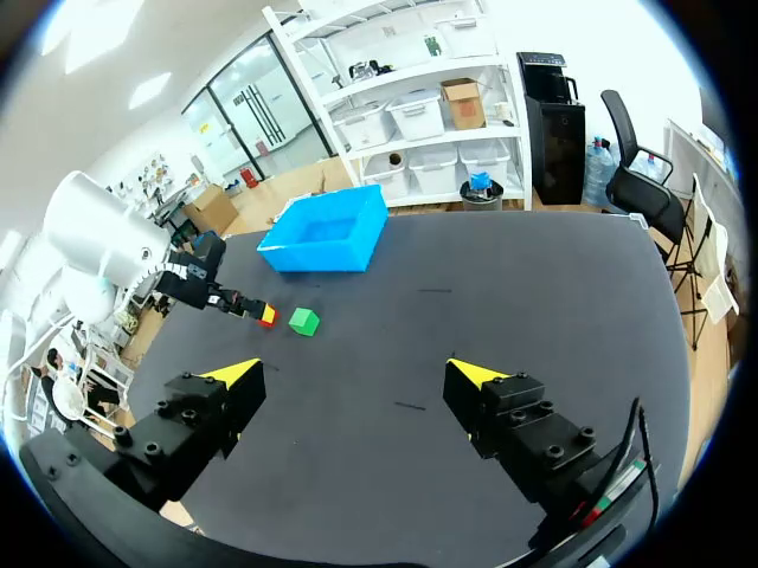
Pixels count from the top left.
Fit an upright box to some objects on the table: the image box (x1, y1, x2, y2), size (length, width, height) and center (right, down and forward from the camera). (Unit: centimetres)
- green cube: [289, 308, 320, 336]; [3.5, 3.0, 2.7]; [-10.9, 6.0, 36.3] cm

